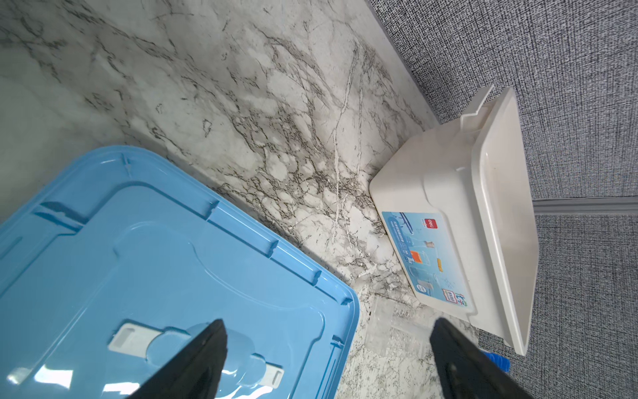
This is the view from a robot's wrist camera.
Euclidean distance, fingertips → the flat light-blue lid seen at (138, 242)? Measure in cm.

17.5 centimeters.

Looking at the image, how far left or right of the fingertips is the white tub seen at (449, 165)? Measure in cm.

Right by 14.2 centimeters.

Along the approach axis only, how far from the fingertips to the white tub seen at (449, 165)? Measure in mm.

186 millimeters.

